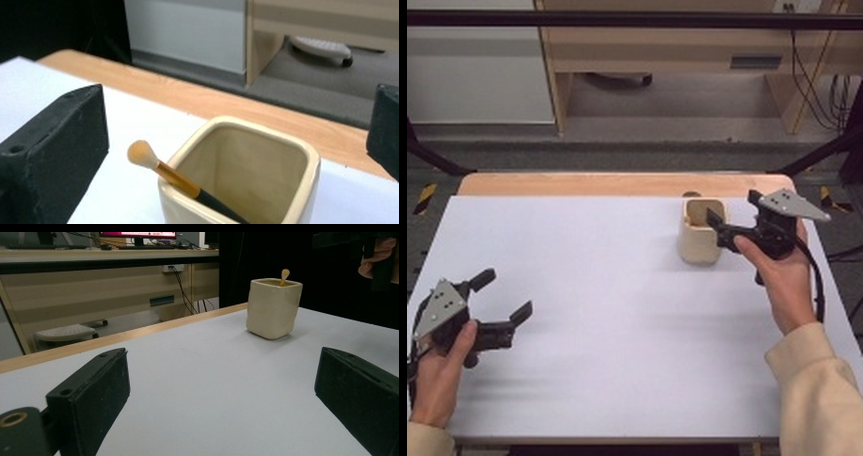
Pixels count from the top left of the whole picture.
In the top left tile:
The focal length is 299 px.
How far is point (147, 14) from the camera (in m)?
1.776
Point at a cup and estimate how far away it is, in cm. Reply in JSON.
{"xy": [244, 202], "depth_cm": 23.9}
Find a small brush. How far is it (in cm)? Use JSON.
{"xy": [176, 177], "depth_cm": 16.5}
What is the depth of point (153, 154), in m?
0.155
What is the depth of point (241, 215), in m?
0.244
